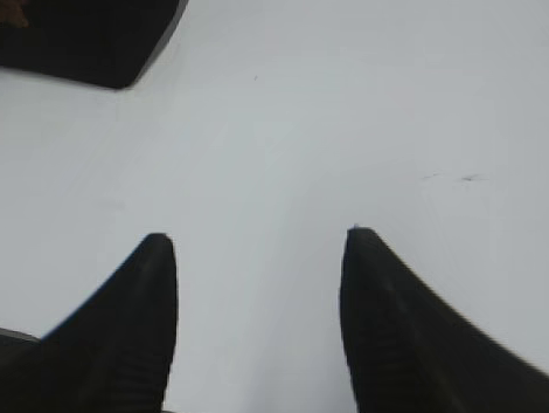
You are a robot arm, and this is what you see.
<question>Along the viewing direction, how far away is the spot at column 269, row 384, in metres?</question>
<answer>That's 0.317 metres.</answer>
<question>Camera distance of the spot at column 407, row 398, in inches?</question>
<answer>Its depth is about 3.3 inches.</answer>
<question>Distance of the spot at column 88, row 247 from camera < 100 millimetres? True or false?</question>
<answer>false</answer>
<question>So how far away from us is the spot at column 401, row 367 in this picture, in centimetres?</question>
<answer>The camera is 8.6 centimetres from the spot at column 401, row 367.</answer>
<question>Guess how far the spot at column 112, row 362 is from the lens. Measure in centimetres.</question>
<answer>7.5 centimetres.</answer>
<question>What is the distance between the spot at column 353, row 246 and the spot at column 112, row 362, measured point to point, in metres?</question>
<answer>Somewhere around 0.053 metres.</answer>
